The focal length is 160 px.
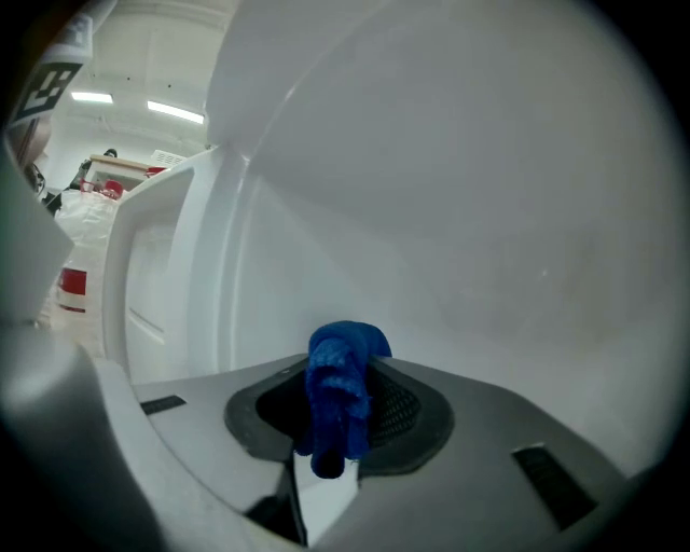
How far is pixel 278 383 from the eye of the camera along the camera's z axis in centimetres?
6.2

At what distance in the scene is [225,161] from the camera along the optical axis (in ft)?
0.307

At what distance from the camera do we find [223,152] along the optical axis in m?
0.092

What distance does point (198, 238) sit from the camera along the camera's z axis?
0.267 feet

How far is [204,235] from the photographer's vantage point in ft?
0.275

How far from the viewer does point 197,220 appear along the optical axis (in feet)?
0.269

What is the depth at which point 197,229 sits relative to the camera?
8.1 cm
